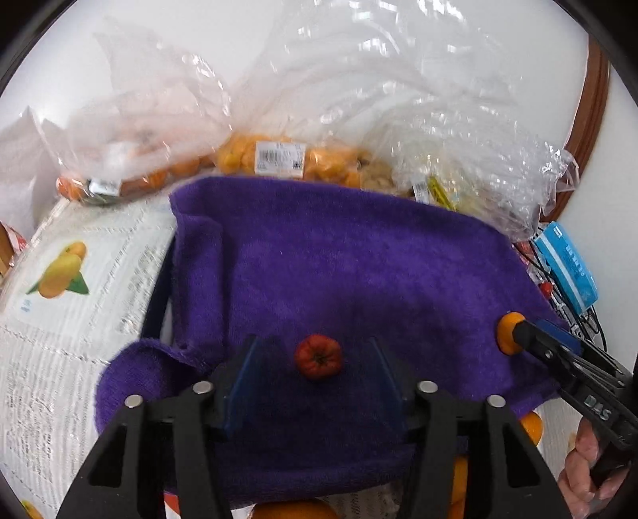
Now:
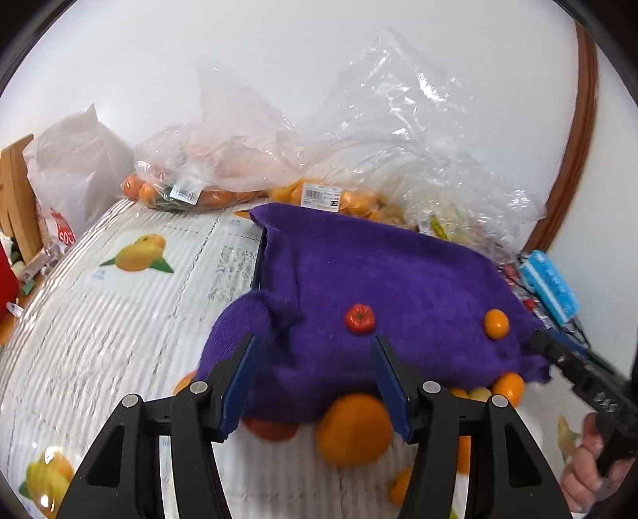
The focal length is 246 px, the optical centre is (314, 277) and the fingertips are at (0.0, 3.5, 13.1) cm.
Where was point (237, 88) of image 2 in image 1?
[145, 43]
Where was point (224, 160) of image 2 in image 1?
[140, 135]
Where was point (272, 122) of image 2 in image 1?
[188, 73]
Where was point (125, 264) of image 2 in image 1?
[46, 288]
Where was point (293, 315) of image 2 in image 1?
[214, 354]
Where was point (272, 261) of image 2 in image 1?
[190, 266]
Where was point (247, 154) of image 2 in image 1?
[162, 120]
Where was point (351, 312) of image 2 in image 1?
[305, 346]
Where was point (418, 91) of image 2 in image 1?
out of view
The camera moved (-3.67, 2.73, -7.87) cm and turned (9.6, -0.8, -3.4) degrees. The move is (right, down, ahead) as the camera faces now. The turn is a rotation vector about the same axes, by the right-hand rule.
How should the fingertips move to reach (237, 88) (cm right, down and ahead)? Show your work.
Match in image 1: (145, 43)
Lens distortion: too large to triangulate
Depth: about 18.5 cm
Right of the camera: about -7.9 cm
Down from the camera: about -19.2 cm
Offset = (right, down, depth) - fingertips = (-7.9, -19.2, 18.5) - (0.0, 3.5, 13.1) = (-7.9, -22.7, 5.4) cm
Between the fingers? no
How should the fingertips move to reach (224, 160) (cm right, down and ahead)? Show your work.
Match in image 1: (140, 135)
Lens distortion: too large to triangulate
Depth: about 24.1 cm
Right of the camera: about -10.2 cm
Down from the camera: about -13.2 cm
Offset = (right, down, depth) - fingertips = (-10.2, -13.2, 24.1) - (0.0, 3.5, 13.1) = (-10.2, -16.7, 11.0) cm
Between the fingers? no
